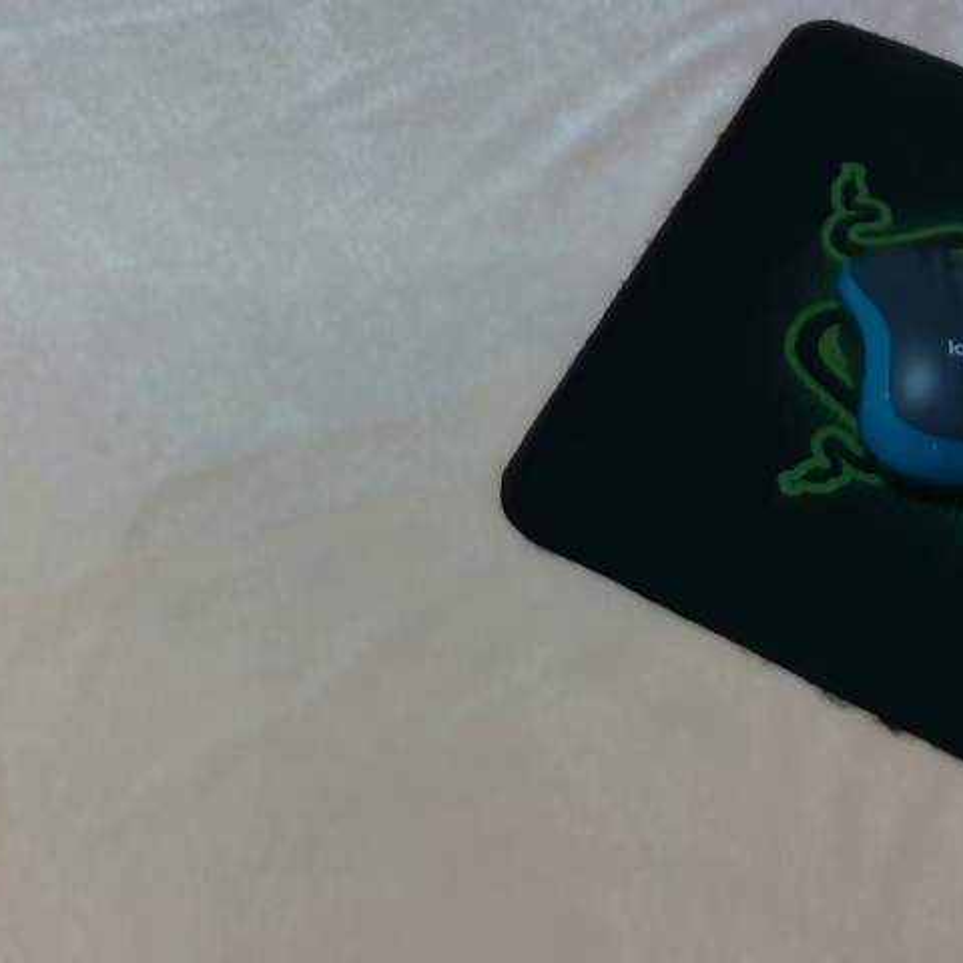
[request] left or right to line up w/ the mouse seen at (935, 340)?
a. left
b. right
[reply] b.
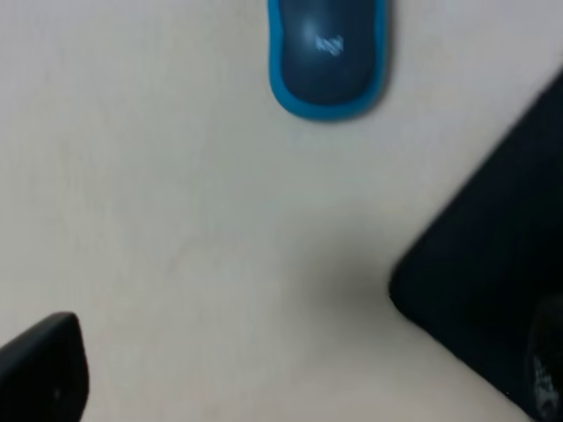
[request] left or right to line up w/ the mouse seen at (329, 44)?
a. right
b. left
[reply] a.
